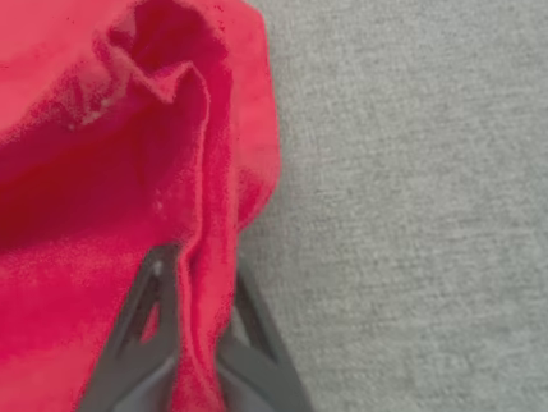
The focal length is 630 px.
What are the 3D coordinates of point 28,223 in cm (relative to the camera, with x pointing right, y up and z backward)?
(-5.4, -0.4, -13.3)

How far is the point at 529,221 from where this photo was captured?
0.460 feet

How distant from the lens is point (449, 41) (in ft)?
0.608

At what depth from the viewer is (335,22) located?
0.650 feet

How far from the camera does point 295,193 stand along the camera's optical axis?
151 millimetres

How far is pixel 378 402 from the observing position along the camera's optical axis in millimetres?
116

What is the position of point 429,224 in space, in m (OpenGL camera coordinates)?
(0.033, -0.004, -0.142)

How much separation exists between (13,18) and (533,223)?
6.68 inches

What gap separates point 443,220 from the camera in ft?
0.466

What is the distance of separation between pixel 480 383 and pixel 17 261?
9.3 cm

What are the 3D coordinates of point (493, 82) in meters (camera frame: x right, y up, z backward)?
(0.055, 0.031, -0.171)

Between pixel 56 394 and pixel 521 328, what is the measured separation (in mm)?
86

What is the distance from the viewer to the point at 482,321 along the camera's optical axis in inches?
4.94

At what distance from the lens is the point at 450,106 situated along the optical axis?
166mm

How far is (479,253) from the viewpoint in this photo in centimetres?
13.6
